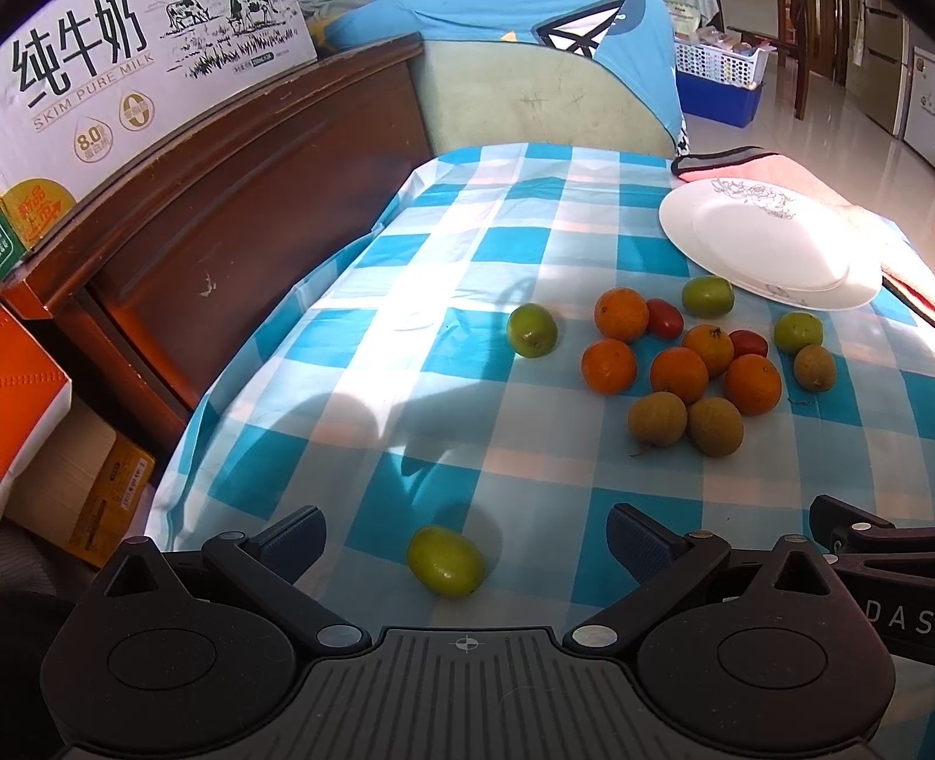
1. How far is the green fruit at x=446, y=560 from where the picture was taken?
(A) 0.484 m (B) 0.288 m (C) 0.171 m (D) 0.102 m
C
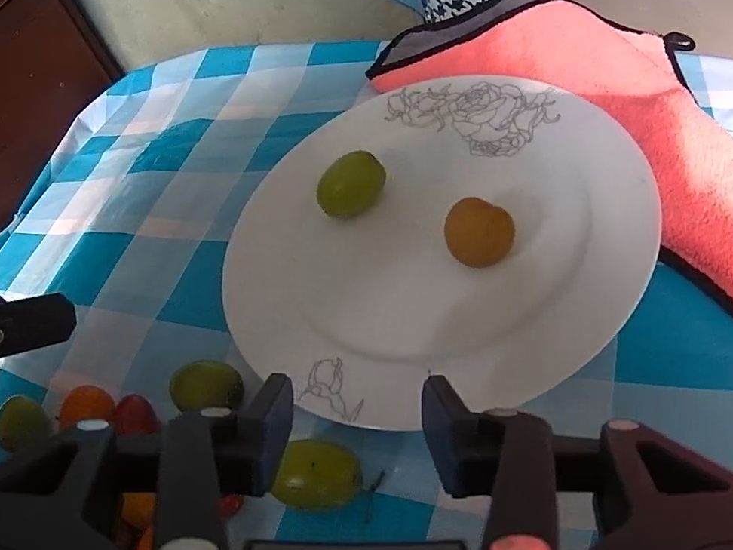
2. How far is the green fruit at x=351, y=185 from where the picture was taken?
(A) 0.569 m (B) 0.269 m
B
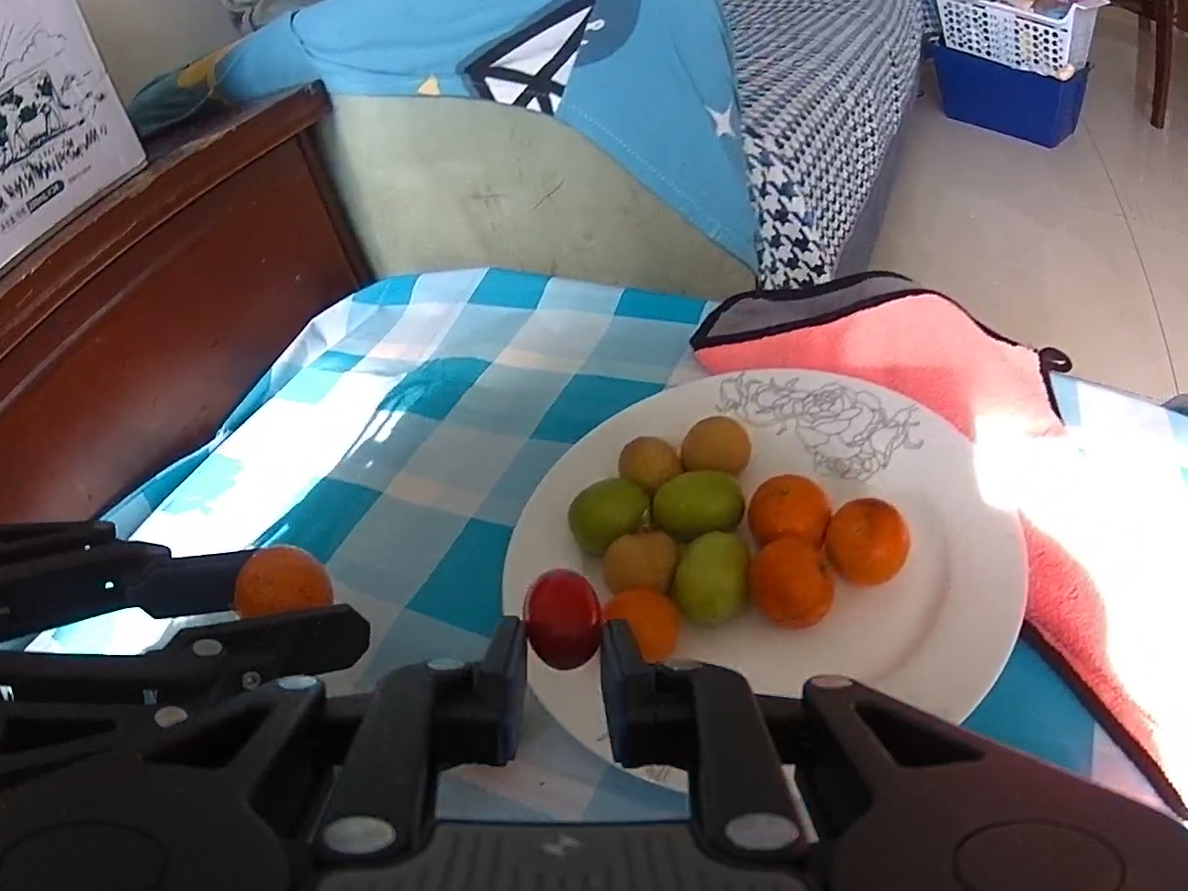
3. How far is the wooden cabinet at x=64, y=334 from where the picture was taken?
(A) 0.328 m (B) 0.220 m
A
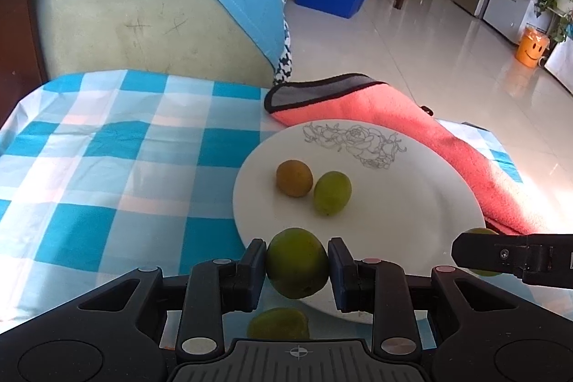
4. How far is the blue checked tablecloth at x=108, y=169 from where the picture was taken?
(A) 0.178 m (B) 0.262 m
B
